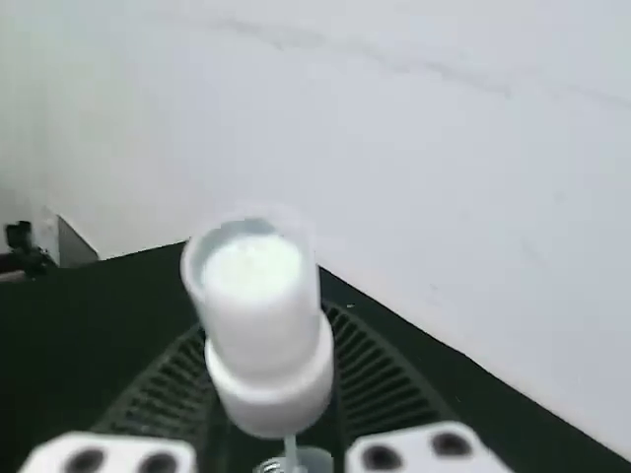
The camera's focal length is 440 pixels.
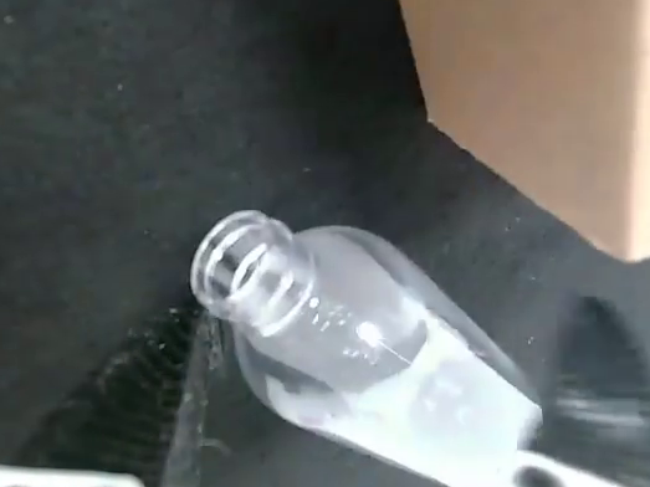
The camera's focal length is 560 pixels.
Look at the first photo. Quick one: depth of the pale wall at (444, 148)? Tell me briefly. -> Looks like 13.3 inches.
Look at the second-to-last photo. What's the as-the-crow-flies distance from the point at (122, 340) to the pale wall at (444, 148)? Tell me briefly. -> I get 10.9 inches.
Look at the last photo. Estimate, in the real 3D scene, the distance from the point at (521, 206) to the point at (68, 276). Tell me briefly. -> They're about 4.3 inches apart.
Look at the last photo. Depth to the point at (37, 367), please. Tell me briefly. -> 4.5 inches, roughly.
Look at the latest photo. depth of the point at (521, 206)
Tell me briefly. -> The depth is 5.8 inches.
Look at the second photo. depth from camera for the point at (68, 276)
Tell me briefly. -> The depth is 4.2 inches.
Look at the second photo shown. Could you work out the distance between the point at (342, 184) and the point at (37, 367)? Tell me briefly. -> About 2.9 inches.
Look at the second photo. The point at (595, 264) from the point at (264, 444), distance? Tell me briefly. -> Around 4.5 inches, point to point.
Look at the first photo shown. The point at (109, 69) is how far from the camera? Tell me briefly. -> Roughly 23.5 inches from the viewpoint.
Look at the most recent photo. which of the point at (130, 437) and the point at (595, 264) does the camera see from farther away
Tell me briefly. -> The point at (595, 264), it's more distant.
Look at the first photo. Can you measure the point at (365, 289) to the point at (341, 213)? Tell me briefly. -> Estimated: 3.0 inches.
